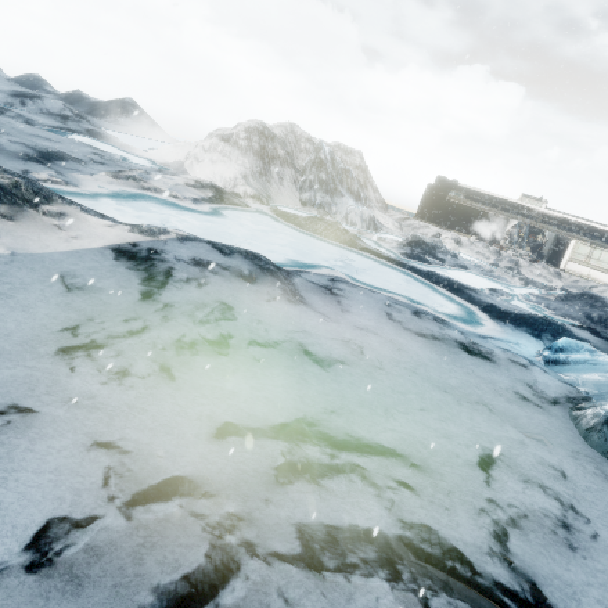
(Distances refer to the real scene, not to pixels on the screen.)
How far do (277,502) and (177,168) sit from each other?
97.6ft

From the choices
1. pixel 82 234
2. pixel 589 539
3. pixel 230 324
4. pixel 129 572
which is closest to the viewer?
pixel 129 572

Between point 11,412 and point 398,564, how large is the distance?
14.6ft

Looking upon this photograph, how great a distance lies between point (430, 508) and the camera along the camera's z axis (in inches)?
219

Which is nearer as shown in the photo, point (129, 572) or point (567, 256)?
point (129, 572)

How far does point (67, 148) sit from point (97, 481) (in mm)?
25314

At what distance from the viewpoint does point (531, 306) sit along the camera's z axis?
23772 millimetres

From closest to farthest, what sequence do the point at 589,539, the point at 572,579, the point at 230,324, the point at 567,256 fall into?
the point at 572,579, the point at 589,539, the point at 230,324, the point at 567,256

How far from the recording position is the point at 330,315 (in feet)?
39.4

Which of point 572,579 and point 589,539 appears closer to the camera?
point 572,579

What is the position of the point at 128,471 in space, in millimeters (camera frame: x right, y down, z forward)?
(-1843, 1730, 4850)

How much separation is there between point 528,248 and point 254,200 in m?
32.7

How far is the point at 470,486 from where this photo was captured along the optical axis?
643cm

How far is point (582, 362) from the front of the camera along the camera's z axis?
1367 cm

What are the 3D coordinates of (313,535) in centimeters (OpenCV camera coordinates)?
(10, 222, 453)

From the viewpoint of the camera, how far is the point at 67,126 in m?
33.9

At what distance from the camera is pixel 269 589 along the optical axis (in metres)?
3.86

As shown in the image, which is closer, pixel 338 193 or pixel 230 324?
pixel 230 324

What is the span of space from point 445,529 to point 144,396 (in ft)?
13.5

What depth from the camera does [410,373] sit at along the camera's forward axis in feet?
32.5

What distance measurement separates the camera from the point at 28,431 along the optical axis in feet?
16.3

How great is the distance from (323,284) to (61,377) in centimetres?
940

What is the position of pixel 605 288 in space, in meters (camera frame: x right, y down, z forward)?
(23.35, -1.32, 34.08)
